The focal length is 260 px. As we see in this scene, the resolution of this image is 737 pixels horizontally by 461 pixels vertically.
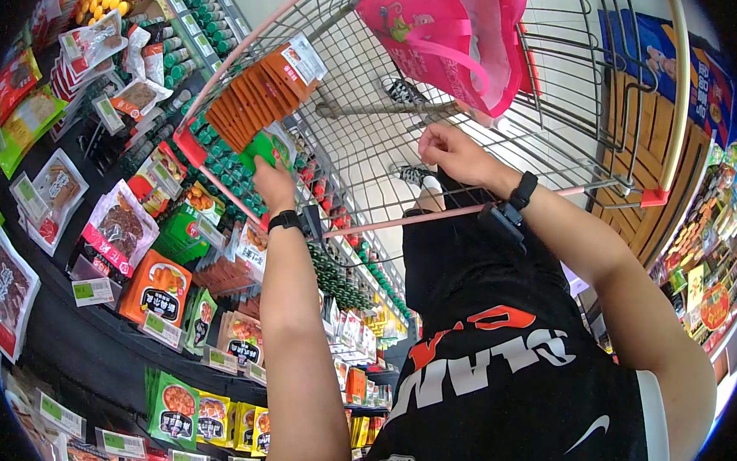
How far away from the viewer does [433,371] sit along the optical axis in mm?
272

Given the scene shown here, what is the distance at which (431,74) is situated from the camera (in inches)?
16.55

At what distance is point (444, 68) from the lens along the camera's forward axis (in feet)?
1.272

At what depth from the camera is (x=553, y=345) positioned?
206mm

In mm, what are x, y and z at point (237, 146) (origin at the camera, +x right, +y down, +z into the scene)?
(-290, -185, 507)

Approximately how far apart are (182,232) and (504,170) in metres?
0.733

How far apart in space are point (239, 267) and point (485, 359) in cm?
65.5

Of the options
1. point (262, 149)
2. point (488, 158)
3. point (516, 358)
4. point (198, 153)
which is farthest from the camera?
point (262, 149)

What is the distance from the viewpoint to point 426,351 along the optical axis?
1.061 ft

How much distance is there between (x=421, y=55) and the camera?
38.9 cm

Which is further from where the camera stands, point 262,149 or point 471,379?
point 262,149

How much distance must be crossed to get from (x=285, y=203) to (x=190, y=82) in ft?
1.730

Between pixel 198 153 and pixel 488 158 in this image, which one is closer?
pixel 488 158

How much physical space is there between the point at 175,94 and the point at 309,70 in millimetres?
459

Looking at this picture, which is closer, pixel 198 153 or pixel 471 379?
pixel 471 379

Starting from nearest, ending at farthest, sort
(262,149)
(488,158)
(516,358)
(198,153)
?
(516,358) → (488,158) → (198,153) → (262,149)

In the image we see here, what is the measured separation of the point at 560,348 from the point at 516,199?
0.658ft

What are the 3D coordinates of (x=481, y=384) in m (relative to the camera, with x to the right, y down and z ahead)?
(0.107, 0.147, 0.200)

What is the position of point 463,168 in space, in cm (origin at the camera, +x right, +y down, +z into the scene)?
(13.2, -8.6, 33.8)

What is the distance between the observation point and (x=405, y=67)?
45.5 centimetres

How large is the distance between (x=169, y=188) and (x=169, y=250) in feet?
0.981

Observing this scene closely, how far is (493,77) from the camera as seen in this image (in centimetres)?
39.7

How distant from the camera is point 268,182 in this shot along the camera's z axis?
0.480 metres
